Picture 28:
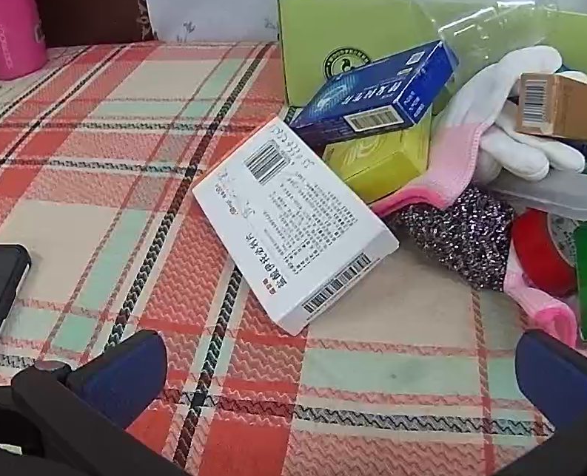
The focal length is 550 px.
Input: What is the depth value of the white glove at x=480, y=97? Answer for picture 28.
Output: 26.9 cm
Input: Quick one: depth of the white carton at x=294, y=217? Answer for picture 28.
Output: 26.5 cm
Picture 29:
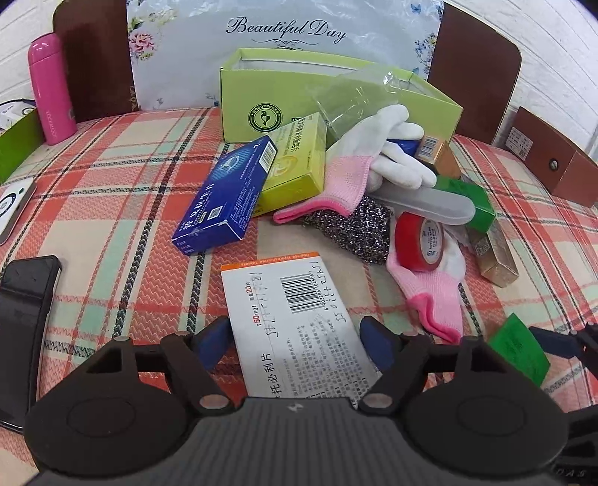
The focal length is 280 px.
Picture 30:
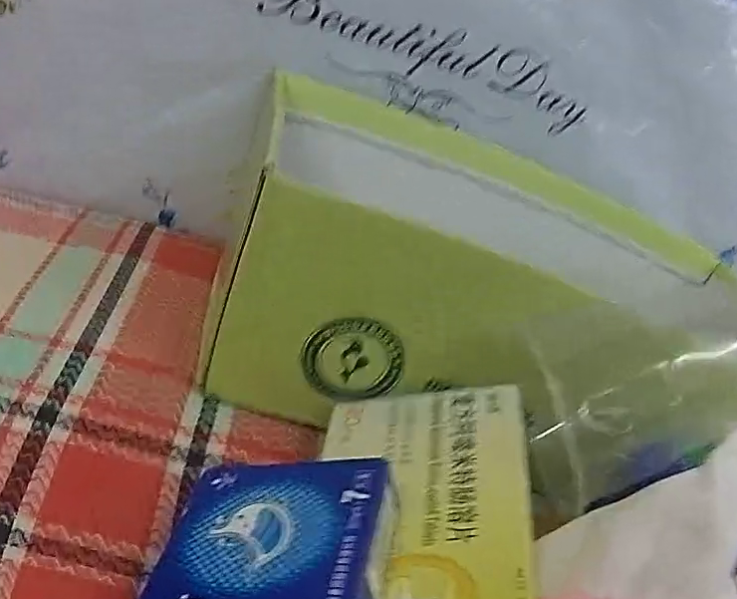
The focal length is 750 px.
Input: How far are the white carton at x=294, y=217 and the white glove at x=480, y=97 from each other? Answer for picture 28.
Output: 11.6 cm
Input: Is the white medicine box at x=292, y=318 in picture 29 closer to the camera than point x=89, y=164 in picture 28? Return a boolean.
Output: true
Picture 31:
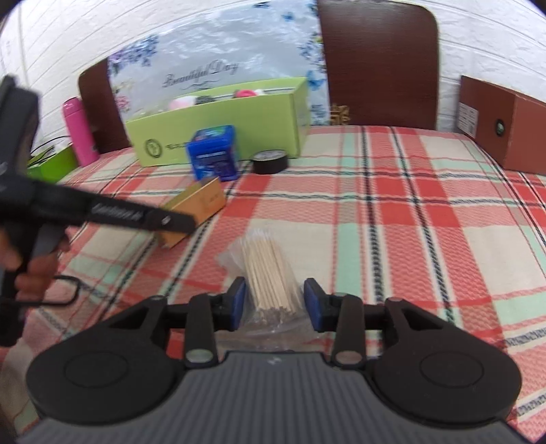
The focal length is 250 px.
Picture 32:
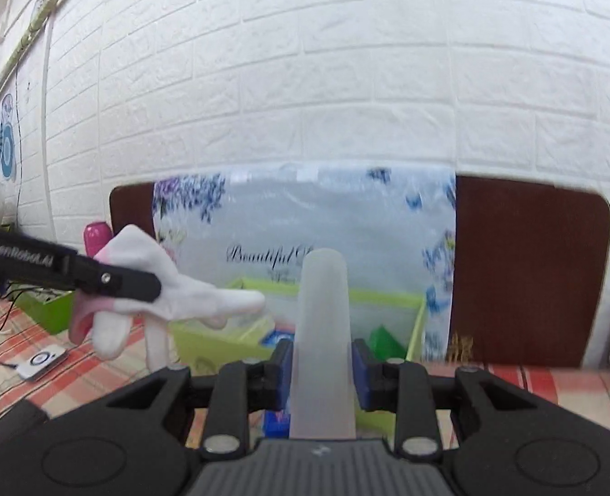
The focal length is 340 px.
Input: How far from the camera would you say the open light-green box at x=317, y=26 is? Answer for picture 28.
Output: 34.9 cm
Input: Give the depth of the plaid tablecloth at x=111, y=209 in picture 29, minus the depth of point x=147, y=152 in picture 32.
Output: -35.6 cm
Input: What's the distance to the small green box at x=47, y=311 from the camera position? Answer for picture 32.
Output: 50.7 cm
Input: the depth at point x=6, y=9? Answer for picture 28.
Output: 46.7 cm
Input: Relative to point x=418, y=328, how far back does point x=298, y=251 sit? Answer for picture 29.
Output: 3.4 cm
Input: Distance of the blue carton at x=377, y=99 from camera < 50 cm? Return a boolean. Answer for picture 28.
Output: true
